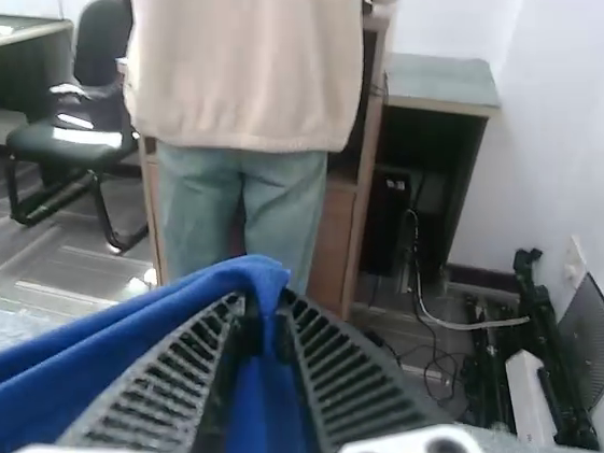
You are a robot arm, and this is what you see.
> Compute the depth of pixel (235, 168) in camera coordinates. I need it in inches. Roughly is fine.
~36 in
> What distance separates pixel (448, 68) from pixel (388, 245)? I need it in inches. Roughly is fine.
~25 in
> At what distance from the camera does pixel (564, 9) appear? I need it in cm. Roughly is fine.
~132 cm
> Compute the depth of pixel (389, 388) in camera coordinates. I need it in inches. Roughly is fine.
~4 in
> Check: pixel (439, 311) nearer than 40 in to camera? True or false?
false
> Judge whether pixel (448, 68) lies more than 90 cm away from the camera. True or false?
true
